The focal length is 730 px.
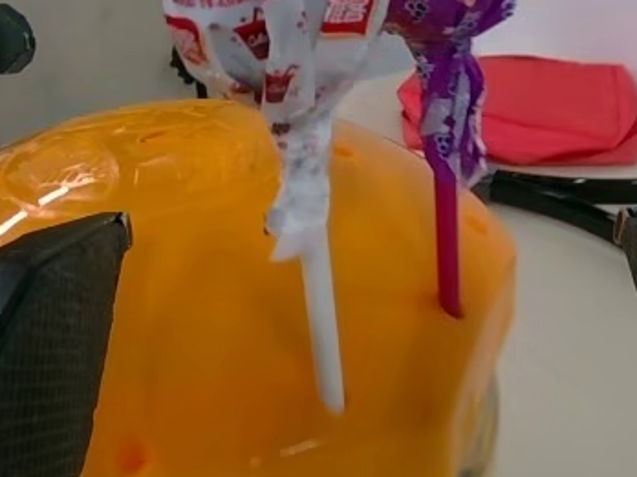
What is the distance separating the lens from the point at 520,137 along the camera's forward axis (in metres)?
0.576

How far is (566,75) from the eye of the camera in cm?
65.6

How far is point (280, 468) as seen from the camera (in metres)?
0.126

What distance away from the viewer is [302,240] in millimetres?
109

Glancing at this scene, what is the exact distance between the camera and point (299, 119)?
0.106m

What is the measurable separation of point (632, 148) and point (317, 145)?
21.46 inches

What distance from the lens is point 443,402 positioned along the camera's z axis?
0.443ft

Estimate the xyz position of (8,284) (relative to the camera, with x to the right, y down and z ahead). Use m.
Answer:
(-0.031, 0.005, 0.074)

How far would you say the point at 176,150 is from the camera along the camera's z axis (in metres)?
0.163

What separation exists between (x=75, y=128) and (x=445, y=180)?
0.097 metres

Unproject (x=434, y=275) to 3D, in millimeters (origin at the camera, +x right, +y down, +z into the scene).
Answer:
(23, 7, 146)

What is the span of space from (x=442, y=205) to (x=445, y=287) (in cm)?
1.6

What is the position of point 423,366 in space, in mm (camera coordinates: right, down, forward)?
(20, 24, 137)

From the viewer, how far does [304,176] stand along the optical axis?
10.8 centimetres

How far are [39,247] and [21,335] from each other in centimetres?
1.6

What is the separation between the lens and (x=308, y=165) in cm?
10.8
